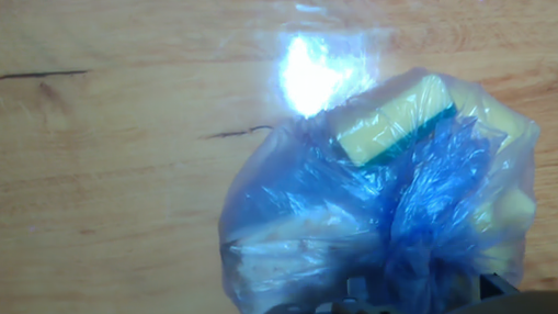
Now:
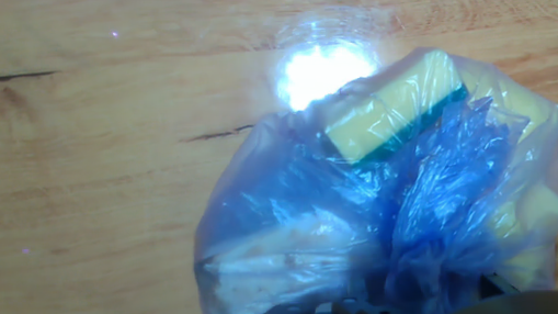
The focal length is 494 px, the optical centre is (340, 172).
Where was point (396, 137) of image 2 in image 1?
[396, 146]
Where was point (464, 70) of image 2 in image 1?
[454, 90]
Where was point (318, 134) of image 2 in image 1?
[330, 140]
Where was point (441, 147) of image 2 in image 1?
[433, 155]
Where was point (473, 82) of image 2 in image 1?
[461, 101]
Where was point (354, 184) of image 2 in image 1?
[360, 184]
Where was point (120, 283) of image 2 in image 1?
[141, 263]
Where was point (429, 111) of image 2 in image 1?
[424, 125]
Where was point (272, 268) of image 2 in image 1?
[287, 251]
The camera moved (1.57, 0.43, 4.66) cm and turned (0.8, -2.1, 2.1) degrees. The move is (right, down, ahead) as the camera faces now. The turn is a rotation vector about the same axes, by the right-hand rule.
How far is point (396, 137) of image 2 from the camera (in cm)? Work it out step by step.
In image 1: (396, 146)
Lens distortion: small
Corrected for the turn = (396, 146) rotated by (-0.8, 2.1, -2.1) degrees = (414, 150)
Shift in x = 414 - 396 = 18 px
Pixels from centre = 414 - 340 = 74 px
Depth = (focal length · move right - pixels from centre · move ahead) / shift = (494 · 1.57 - 74 · 4.66) / 18 = (775.58 - 344.84) / 18 = 430.74 / 18 = 23.9 cm
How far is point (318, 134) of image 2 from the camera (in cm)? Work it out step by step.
In image 1: (330, 140)
Lens distortion: small
Corrected for the turn = (330, 140) rotated by (-0.8, 2.1, -2.1) degrees = (347, 147)
Shift in x = 347 - 318 = 29 px
Pixels from centre = 347 - 340 = 7 px
Depth = (focal length · move right - pixels from centre · move ahead) / shift = (494 · 1.57 - 7 · 4.66) / 29 = (775.58 - 32.62) / 29 = 742.96 / 29 = 25.6 cm
